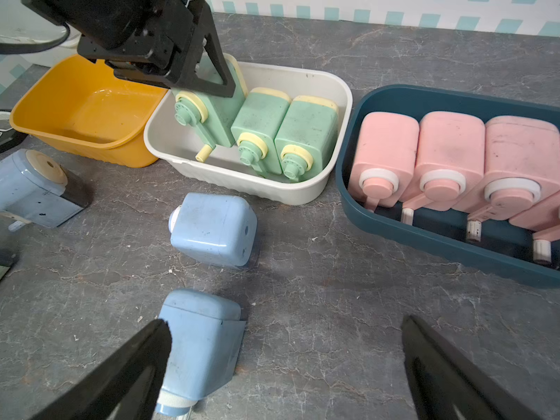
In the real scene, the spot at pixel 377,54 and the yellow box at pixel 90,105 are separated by 53.1 centimetres, point to point.
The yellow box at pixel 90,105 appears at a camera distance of 44.3 centimetres.
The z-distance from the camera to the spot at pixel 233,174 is 25.3 centimetres.
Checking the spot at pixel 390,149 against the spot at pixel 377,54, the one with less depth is the spot at pixel 390,149.
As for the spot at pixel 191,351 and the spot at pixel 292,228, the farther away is the spot at pixel 292,228.
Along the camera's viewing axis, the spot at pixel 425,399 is 8.0 centimetres out.
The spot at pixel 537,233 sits 22.5 centimetres from the camera.
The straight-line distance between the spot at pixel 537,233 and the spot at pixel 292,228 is 24.3 centimetres.
